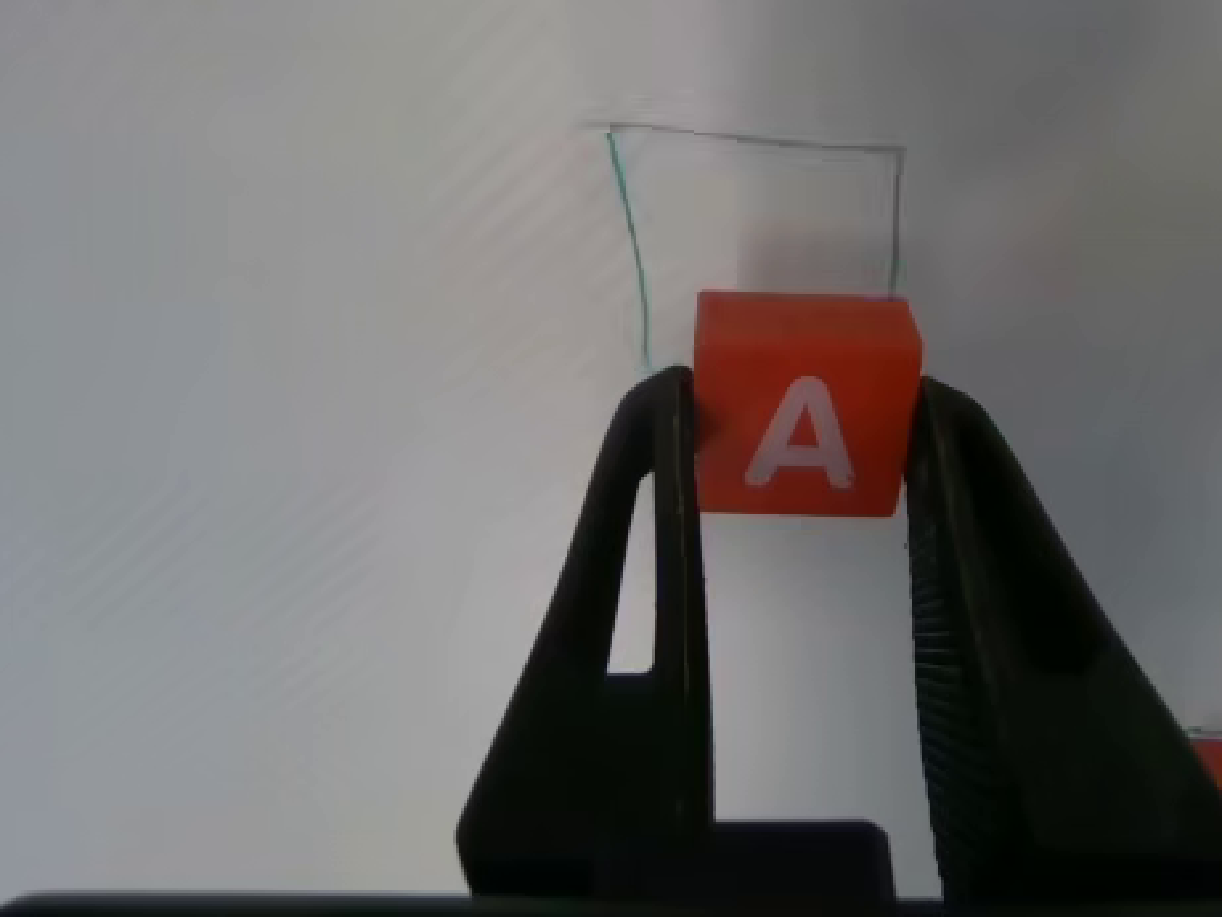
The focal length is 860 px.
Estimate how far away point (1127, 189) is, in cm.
14.2
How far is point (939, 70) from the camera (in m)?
0.135
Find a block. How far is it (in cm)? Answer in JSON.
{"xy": [801, 361], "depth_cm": 11.8}
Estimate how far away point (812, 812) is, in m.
0.226
